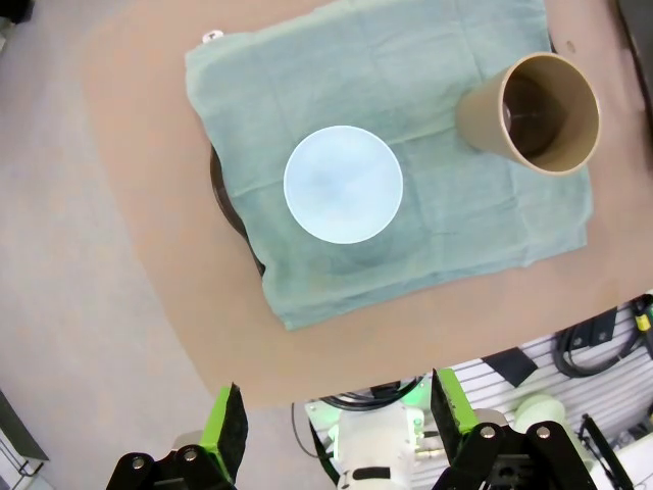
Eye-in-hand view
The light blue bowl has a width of 11.7 cm.
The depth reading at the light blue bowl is 36.5 cm.
